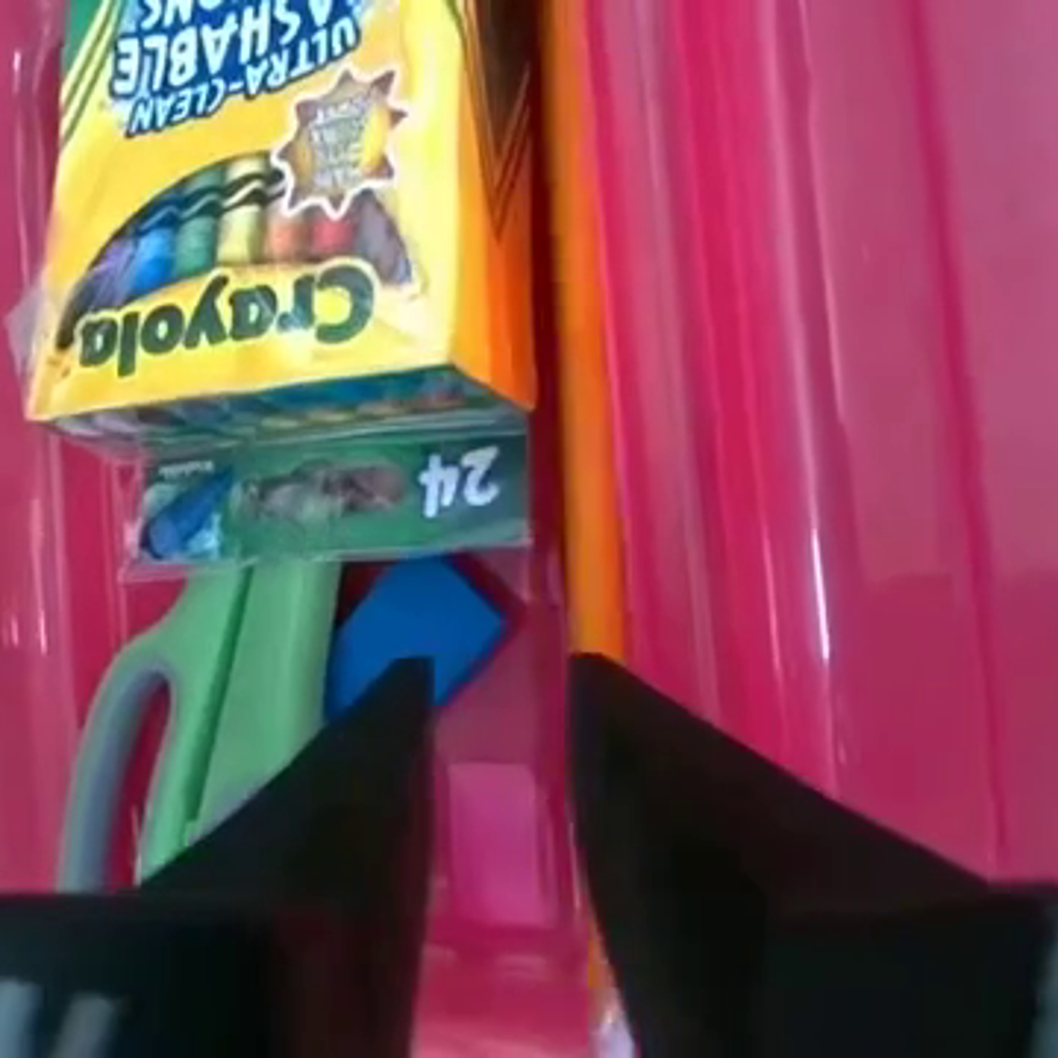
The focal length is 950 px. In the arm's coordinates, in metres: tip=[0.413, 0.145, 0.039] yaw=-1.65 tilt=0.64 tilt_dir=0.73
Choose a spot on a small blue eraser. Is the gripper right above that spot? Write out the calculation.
Small blue eraser: pixel (421, 630)
Spot straight below the gripper: (602, 668)
Error right in the picture ≈ -0.023 m
Error up in the picture ≈ 0.005 m
Picture right, in the arm's axes = (cos(yaw), sin(yaw)) = (cos(-1.65), sin(-1.65)) = (-0.079, -0.997)
Picture up, in the arm's axes = (-sin(yaw), cos(yaw)) = (0.997, -0.079)
Move = error right × picture right + error up × picture up = -0.023 × (-0.079, -0.997) + 0.005 × (0.997, -0.079) = (0.007, 0.023) m
New position = tip + move = (0.413, 0.145) + (0.007, 0.023) = (0.420, 0.168) m
Length of the move = √(0.007² + 0.023²) = 0.024 m
Lined up (within 0.02 m)? 0.024 ≥ 0.02, so no
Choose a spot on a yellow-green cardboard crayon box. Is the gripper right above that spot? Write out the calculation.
Yellow-green cardboard crayon box: pixel (277, 218)
Spot straight below the gripper: (602, 668)
Error right in the picture ≈ -0.028 m
Error up in the picture ≈ 0.057 m
Picture right, in the arm's axes = (cos(yaw), sin(yaw)) = (cos(-1.65), sin(-1.65)) = (-0.079, -0.997)
Picture up, in the arm's axes = (-sin(yaw), cos(yaw)) = (0.997, -0.079)
Move = error right × picture right + error up × picture up = -0.028 × (-0.079, -0.997) + 0.057 × (0.997, -0.079) = (0.059, 0.023) m
New position = tip + move = (0.413, 0.145) + (0.059, 0.023) = (0.472, 0.168) m
Length of the move = √(0.059² + 0.023²) = 0.063 m
Lined up (within 0.02 m)? 0.063 ≥ 0.02, so no
